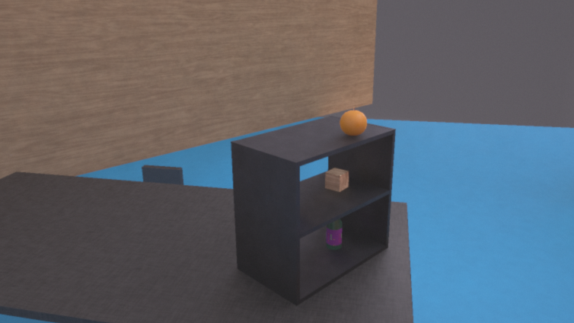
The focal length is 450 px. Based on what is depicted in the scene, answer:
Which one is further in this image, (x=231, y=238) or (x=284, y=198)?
(x=231, y=238)

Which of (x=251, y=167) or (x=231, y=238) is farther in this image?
(x=231, y=238)

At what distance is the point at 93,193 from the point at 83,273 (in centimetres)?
63.6

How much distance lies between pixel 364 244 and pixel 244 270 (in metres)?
0.40

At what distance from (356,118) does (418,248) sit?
1825 mm

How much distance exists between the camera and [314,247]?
143.4 centimetres

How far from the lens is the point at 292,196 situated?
1090mm

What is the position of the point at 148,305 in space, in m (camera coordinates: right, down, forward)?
(-0.358, 0.375, 1.191)

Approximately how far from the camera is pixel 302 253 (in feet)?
4.61

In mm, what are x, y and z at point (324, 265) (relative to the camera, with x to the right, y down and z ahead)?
(111, 305, 1338)

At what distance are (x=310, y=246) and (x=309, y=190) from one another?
7.47 inches

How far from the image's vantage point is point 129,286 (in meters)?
1.27

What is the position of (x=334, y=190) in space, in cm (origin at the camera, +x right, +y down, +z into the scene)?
(14.5, 8.9, 138.0)

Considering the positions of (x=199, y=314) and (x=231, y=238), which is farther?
(x=231, y=238)

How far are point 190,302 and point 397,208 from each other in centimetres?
87.7

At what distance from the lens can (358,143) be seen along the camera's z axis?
47.74 inches

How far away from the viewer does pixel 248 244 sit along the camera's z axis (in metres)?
1.28

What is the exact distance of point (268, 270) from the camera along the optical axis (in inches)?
48.69

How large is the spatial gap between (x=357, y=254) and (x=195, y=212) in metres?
0.66

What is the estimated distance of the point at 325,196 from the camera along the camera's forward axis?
1338mm

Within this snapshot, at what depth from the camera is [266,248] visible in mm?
1218
